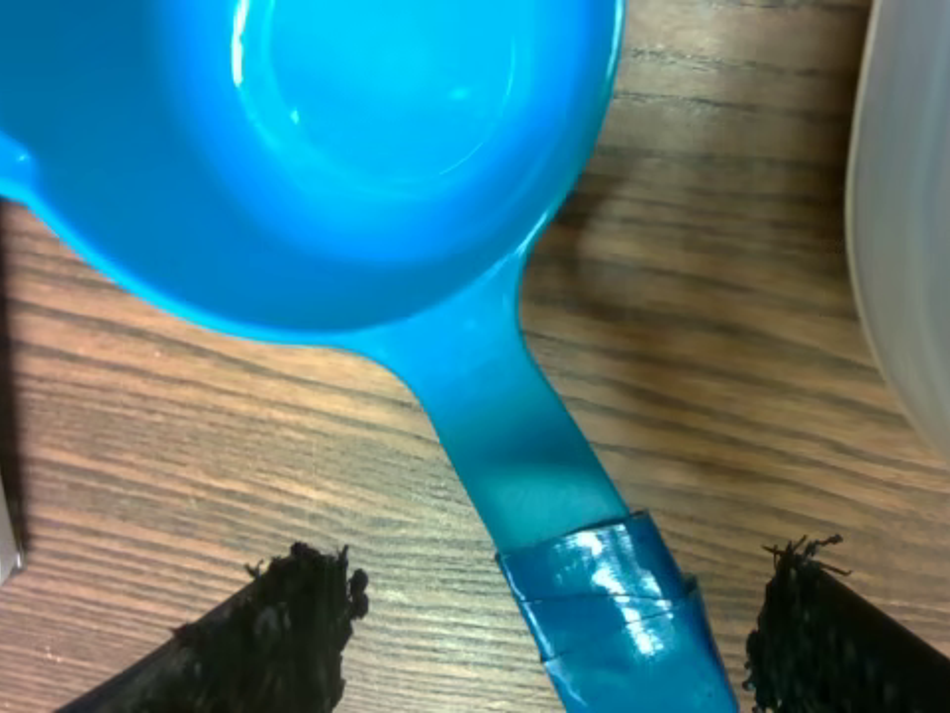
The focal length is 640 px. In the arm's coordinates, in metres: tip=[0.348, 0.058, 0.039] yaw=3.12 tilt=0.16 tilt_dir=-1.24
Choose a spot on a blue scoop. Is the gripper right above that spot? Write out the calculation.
Blue scoop: at (299, 159)
Spot straight below the gripper: (559, 589)
Gap right in the picture ≈ -0.052 m
Gap up in the picture ≈ 0.062 m
Picture right, in the arm's axes = (cos(yaw), sin(yaw)) = (cos(3.12), sin(3.12)) = (-1.000, 0.022)
Picture up, in the arm's axes = (-sin(yaw), cos(yaw)) = (-0.022, -1.000)
Move = gap right × picture right + gap up × picture up = -0.052 × (-1.000, 0.022) + 0.062 × (-0.022, -1.000) = (0.051, -0.063) m
Goal = tip + move = (0.348, 0.058) + (0.051, -0.063) = (0.399, -0.005) m
Distance to move = √(0.051² + (-0.063)²) = 0.081 m
Lined up (within 0.02 m)? 0.081 ≥ 0.02, so no
